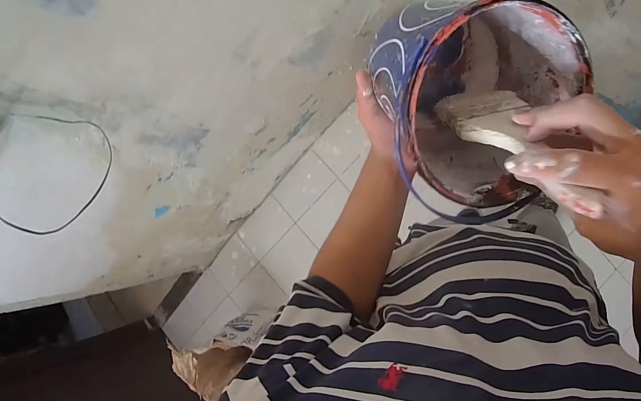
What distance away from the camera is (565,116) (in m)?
0.164

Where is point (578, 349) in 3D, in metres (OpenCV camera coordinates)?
(0.186, 0.123, 0.196)

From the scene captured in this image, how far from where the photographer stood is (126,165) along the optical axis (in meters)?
0.833

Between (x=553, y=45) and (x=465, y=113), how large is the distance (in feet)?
0.322

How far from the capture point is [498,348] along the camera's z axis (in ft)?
0.742

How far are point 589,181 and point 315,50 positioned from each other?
3.433 ft

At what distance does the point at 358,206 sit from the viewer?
0.412 metres

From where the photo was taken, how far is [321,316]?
37.0 centimetres

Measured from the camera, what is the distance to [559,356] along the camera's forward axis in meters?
0.196

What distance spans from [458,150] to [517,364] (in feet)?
0.699

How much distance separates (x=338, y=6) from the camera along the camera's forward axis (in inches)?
36.70

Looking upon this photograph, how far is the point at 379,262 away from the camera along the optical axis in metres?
0.425

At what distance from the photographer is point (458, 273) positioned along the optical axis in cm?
36.4

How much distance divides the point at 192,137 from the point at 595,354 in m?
1.031

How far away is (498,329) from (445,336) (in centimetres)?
4.6

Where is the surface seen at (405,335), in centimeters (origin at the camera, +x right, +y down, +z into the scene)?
(6.6, 11.5, 27.4)

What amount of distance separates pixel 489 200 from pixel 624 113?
1.988 ft

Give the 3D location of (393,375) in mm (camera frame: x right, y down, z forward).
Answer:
(45, 126, 226)
